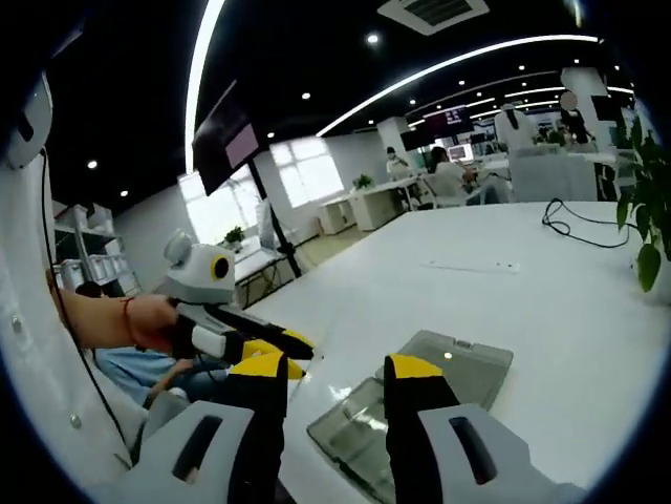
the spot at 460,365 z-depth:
239 mm
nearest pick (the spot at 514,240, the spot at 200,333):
the spot at 200,333
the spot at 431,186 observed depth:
2119 mm
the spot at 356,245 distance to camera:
1026 mm
